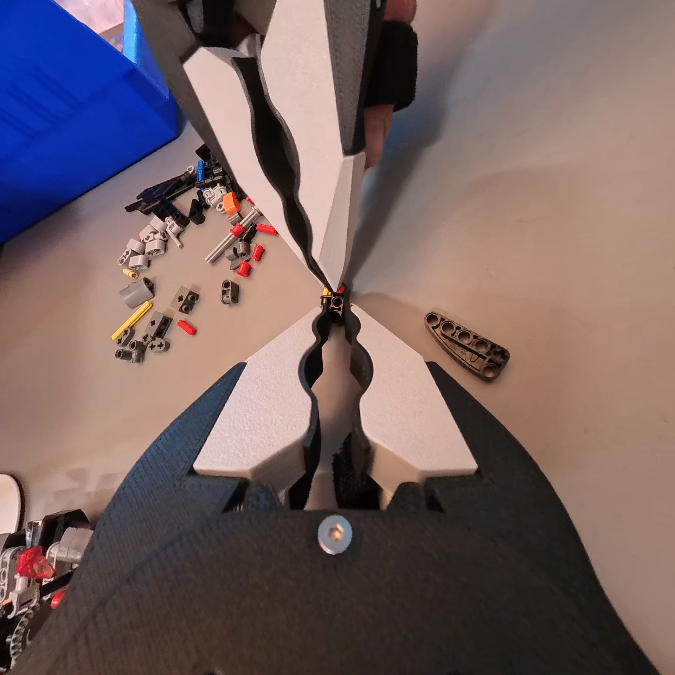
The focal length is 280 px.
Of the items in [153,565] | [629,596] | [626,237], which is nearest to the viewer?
[153,565]

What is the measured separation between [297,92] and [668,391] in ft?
0.56

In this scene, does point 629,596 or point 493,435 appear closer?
point 493,435

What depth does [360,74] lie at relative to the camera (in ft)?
0.27

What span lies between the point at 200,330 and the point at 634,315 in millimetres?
223

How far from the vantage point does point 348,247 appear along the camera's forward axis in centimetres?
13.0

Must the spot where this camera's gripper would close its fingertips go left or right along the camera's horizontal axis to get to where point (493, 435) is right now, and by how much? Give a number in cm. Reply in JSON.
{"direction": "right", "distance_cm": 3.9}

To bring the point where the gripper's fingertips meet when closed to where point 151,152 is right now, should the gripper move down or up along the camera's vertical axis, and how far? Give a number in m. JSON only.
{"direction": "up", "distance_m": 0.149}

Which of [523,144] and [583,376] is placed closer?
[583,376]

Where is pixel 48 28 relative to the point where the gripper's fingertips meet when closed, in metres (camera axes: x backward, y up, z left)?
(-0.012, 0.163, 0.167)

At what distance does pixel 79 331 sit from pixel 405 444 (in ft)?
0.92

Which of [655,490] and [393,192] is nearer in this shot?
[655,490]

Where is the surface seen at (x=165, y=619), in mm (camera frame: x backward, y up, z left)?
(-40, -40, 24)

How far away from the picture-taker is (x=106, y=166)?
0.25 metres

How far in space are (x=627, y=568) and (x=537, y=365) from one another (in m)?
0.07

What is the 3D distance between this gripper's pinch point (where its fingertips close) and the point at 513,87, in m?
0.15

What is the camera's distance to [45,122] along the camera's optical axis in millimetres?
209

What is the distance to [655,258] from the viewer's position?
116 millimetres

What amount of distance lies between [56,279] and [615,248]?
15.70 inches

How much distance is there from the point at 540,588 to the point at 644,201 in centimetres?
16.0

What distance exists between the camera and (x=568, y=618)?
40 mm

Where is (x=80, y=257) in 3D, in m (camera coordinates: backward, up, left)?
(-0.254, 0.072, 0.230)

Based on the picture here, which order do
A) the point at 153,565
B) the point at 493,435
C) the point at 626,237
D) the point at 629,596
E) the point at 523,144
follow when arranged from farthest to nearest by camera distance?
the point at 523,144 > the point at 626,237 > the point at 629,596 > the point at 493,435 > the point at 153,565

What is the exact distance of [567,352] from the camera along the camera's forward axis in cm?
11.9

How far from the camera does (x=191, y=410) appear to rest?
0.08 m

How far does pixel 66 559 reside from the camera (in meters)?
0.14

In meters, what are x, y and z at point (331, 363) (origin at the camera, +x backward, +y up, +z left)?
(-0.153, -0.014, 0.003)
